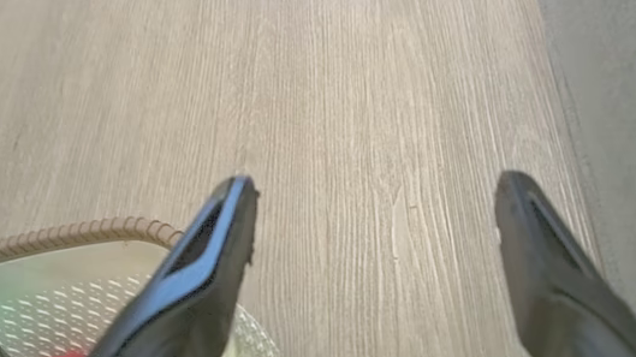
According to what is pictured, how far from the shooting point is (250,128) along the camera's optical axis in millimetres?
523

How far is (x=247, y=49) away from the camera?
56.8cm

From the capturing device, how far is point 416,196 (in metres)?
0.441

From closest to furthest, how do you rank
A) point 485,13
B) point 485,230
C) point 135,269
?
point 135,269 → point 485,230 → point 485,13

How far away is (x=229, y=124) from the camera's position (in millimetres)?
534

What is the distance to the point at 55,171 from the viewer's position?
0.582 meters

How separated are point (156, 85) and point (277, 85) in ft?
0.428

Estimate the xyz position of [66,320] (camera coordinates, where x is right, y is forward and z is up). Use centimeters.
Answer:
(-14.9, 38.5, -8.3)

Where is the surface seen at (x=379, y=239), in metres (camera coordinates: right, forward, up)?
(0.044, 0.437, -0.043)

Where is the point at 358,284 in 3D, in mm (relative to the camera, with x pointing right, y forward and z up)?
(29, 430, -73)

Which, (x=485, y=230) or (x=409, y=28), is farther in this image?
(x=409, y=28)

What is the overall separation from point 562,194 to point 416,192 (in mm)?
102

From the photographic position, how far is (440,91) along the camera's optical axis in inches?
18.57

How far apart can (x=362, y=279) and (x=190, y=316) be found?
345mm

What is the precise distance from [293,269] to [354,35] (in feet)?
0.706

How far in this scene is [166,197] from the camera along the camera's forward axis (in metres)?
0.521

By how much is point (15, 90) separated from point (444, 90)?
466mm

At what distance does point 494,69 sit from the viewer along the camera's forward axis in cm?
46.4

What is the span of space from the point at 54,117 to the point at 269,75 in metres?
0.233

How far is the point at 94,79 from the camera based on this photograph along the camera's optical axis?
623 millimetres

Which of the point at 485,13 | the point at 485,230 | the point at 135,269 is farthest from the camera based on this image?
the point at 485,13

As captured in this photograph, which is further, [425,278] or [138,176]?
[138,176]

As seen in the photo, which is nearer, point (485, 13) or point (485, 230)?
point (485, 230)
